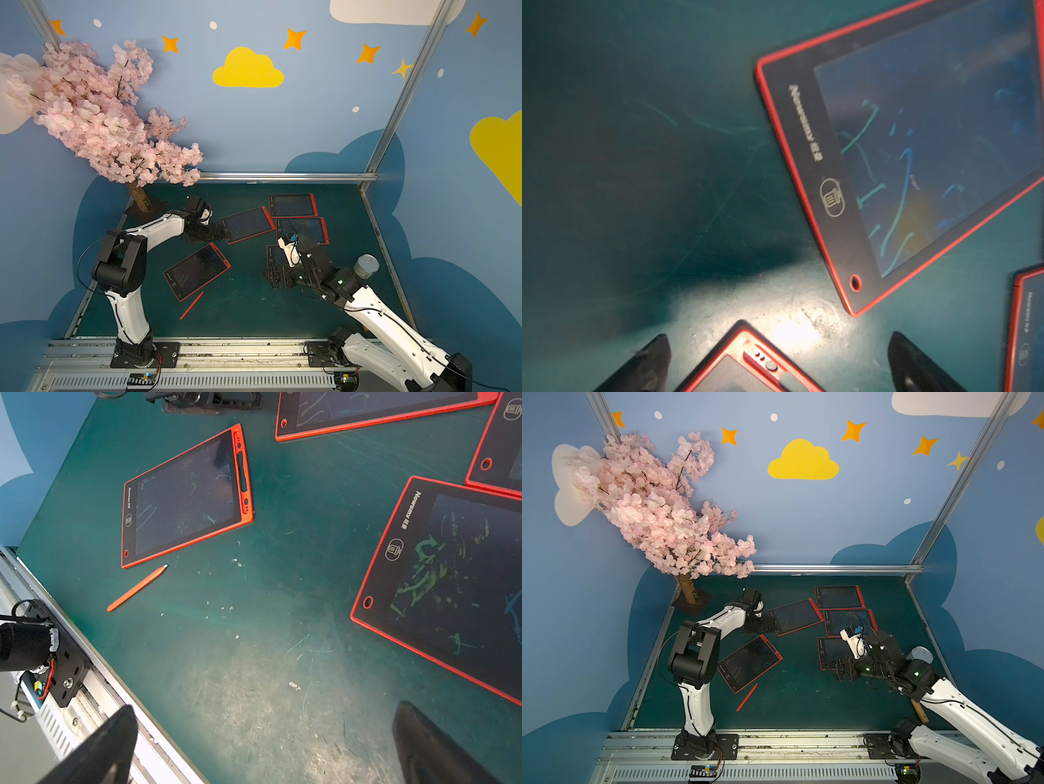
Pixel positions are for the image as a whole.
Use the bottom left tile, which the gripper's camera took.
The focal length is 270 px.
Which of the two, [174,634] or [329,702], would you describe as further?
[174,634]

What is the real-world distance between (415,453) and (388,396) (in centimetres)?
7.5

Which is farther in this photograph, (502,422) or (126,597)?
(126,597)

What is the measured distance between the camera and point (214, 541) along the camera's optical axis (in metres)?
0.35

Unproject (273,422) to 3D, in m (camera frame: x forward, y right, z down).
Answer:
(0.348, 0.016, -0.206)

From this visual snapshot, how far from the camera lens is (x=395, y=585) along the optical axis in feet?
0.82

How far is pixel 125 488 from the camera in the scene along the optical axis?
0.45 m

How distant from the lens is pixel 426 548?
24.6 centimetres

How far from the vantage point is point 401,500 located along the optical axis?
0.26 metres

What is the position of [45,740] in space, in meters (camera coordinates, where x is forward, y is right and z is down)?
(0.399, -0.313, 0.205)

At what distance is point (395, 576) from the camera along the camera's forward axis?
0.25 m

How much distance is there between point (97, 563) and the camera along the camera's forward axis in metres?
0.44

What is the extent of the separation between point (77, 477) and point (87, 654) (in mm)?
335

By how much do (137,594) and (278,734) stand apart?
25.7cm

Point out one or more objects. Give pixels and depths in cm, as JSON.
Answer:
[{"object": "red stylus", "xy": [137, 588], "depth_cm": 38.5}, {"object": "red-framed writing tablet", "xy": [184, 503], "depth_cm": 38.3}]

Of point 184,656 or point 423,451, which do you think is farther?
point 184,656

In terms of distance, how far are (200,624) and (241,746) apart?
13.0 centimetres

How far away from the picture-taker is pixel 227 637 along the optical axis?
31.2 centimetres
